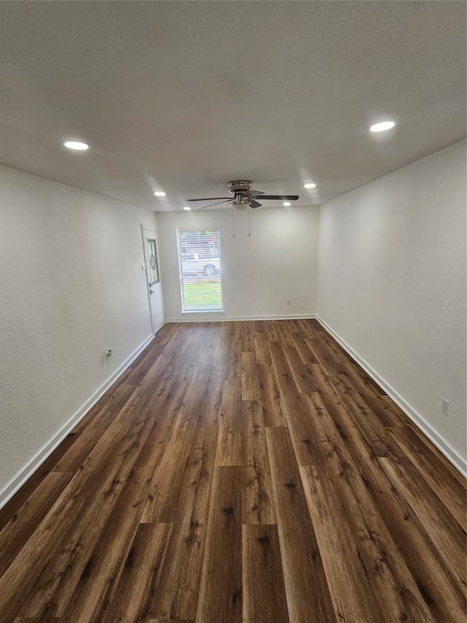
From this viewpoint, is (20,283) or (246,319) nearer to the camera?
(20,283)

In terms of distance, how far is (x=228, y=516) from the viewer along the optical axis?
1.91 meters

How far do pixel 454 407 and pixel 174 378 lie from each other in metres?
2.98

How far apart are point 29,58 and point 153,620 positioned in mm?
2364

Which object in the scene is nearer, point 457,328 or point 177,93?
point 177,93

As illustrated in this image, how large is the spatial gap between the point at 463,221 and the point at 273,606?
103 inches

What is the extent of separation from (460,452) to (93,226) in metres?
4.14

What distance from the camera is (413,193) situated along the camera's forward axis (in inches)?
105

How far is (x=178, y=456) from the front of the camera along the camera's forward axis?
2.47m

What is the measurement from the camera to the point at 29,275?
7.79 ft

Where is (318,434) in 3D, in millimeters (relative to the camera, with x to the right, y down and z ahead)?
(775, 1118, 2664)

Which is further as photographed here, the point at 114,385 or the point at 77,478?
the point at 114,385

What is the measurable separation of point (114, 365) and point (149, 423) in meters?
1.28

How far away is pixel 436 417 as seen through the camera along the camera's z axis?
2.46 meters

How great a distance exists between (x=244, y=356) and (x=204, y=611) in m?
3.16

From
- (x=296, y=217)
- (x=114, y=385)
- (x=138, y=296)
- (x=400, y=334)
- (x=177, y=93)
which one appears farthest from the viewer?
(x=296, y=217)

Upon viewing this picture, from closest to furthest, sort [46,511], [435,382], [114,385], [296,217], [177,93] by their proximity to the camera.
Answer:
[177,93]
[46,511]
[435,382]
[114,385]
[296,217]

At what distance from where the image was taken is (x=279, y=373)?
12.7 ft

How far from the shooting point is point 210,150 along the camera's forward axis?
2.00 metres

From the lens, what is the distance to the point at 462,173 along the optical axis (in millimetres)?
2072

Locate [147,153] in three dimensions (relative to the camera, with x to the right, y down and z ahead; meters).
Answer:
(-0.59, -1.08, 2.01)

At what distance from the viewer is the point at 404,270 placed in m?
2.86

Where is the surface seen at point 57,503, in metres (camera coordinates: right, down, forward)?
(-1.24, 1.35, 2.05)
